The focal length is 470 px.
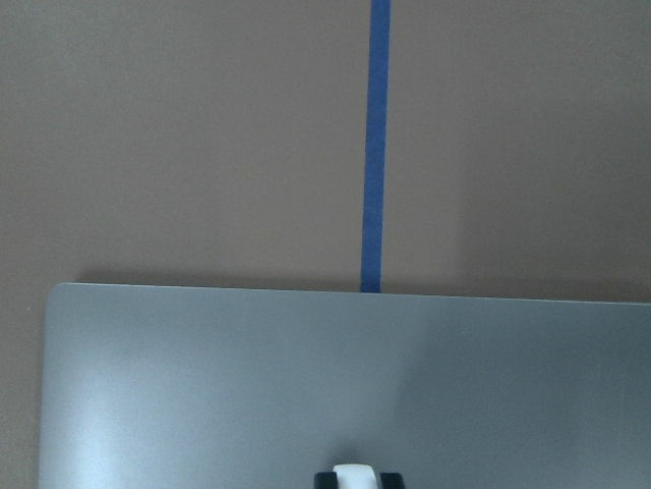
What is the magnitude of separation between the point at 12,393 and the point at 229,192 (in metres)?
0.151

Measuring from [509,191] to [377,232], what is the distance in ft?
0.227

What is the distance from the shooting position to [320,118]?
24.2 cm

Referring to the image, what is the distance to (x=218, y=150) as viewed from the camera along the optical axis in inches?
9.57

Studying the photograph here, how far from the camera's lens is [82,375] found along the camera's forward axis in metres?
0.227

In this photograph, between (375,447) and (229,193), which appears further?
(229,193)

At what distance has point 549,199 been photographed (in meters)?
0.237

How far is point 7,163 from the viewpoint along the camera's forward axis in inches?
9.68

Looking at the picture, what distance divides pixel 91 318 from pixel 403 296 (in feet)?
0.496

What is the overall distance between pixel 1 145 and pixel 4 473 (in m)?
0.168

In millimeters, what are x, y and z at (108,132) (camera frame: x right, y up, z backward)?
(-113, 59, -245)

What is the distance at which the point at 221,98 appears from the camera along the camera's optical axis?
24.4cm

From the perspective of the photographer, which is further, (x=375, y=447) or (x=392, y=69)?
(x=392, y=69)

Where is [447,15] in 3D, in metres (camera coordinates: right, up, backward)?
(0.062, 0.118, -0.241)

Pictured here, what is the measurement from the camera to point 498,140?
23.9 centimetres

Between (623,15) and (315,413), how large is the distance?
251 millimetres

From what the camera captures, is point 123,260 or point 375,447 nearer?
point 375,447

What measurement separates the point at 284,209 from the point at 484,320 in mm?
112

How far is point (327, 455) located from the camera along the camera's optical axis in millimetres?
221

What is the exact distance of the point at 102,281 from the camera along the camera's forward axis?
24.2cm

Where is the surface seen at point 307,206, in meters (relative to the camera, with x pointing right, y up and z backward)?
(-0.009, 0.020, -0.240)
